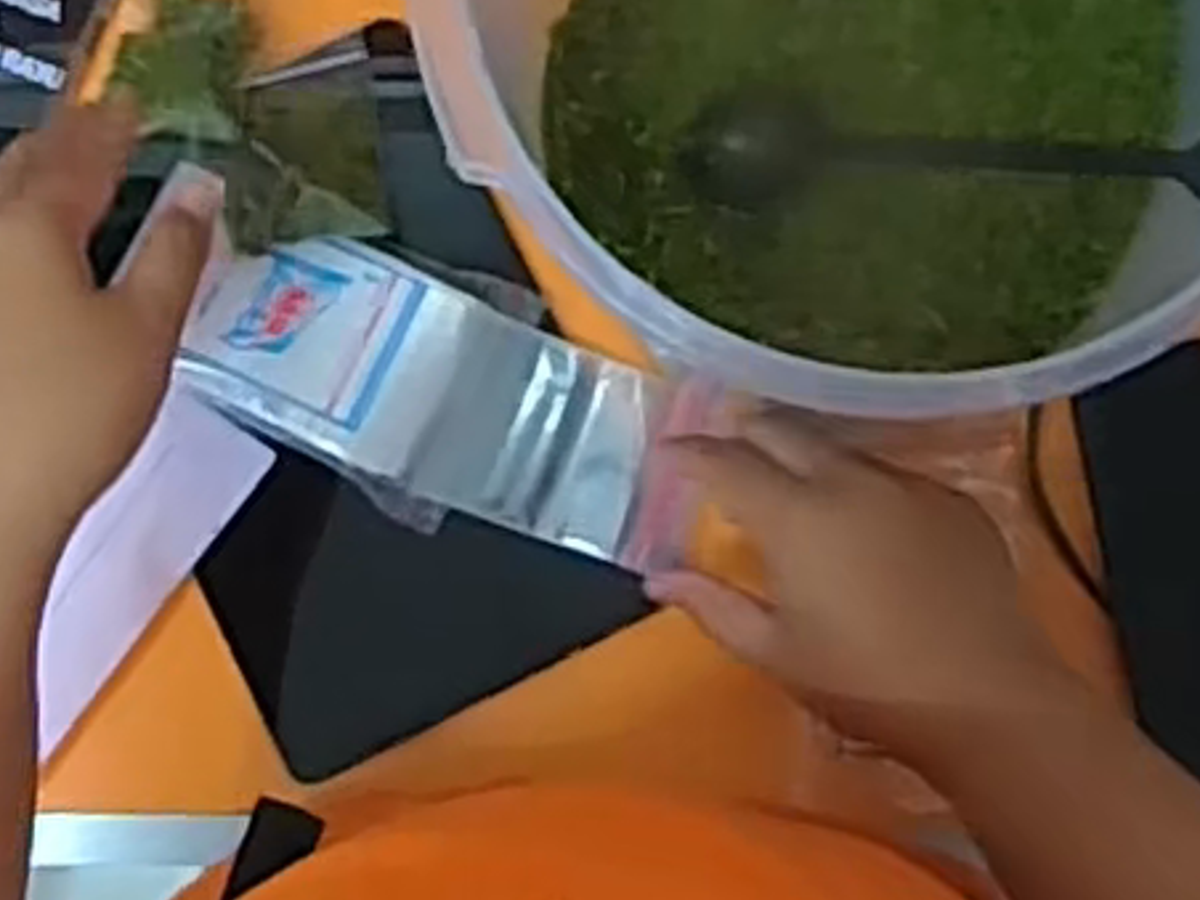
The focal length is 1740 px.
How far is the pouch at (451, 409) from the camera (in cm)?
65.0
